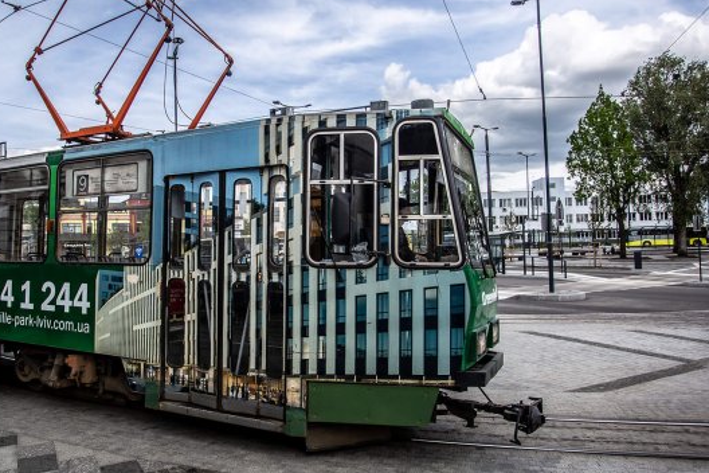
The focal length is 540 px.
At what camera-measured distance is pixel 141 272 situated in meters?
5.96

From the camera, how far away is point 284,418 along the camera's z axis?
517 cm

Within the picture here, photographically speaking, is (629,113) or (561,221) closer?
(561,221)

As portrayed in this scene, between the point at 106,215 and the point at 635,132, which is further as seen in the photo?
the point at 635,132

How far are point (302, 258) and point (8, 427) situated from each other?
4.24 meters

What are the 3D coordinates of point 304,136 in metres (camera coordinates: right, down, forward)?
(-0.50, -0.98, 5.19)

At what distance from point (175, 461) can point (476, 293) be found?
3.33 m

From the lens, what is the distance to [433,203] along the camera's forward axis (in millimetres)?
5060

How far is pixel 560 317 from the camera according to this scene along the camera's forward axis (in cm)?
1554

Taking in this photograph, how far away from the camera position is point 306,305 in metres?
5.08

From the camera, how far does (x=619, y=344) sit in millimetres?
11637

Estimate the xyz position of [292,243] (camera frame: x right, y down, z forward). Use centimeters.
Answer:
(-62, 7, 515)

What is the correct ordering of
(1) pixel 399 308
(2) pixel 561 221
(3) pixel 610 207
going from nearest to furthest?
(1) pixel 399 308
(2) pixel 561 221
(3) pixel 610 207

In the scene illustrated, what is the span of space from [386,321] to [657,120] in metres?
47.0

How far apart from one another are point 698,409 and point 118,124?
27.4 ft

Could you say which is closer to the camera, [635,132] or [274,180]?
[274,180]

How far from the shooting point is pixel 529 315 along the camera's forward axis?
53.1 ft

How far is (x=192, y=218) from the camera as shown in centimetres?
569

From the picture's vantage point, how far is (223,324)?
5.40 m

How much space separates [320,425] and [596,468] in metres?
2.64

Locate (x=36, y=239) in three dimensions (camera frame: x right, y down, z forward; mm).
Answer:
(-4303, 45, 6905)

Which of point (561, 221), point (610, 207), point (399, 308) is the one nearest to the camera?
point (399, 308)

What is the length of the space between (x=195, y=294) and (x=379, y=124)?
261 cm
